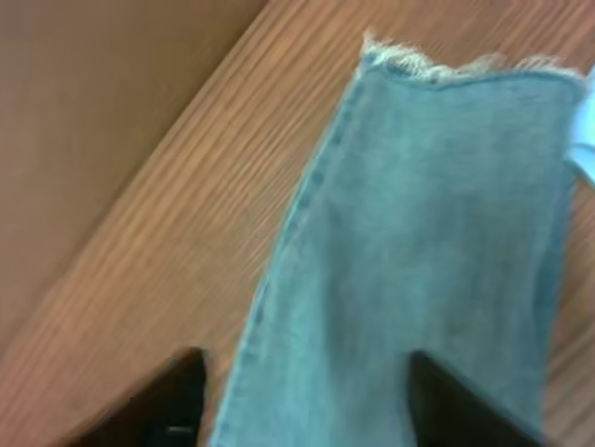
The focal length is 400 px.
What's the distance between the spot at 283,231 and the frayed pale hem at 453,76? Use a full sentence.
Answer:
A string stretched from the spot at 283,231 to the frayed pale hem at 453,76 would measure 0.132 m.
how far away is the spot at 108,119 from the camera in this shot
Use a full sentence.
Answer:
The z-distance from the camera to the spot at 108,119 is 0.248 m.
